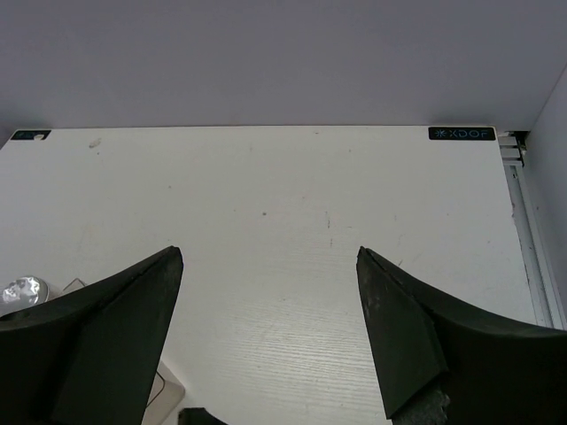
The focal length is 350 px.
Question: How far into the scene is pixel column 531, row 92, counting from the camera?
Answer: Roughly 56.1 cm

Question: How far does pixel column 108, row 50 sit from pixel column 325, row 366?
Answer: Roughly 65.7 cm

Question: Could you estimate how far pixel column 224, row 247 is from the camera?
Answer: Roughly 57.6 cm

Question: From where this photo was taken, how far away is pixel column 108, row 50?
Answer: Roughly 63.6 cm

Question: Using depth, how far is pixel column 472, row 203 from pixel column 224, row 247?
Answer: Roughly 40.4 cm

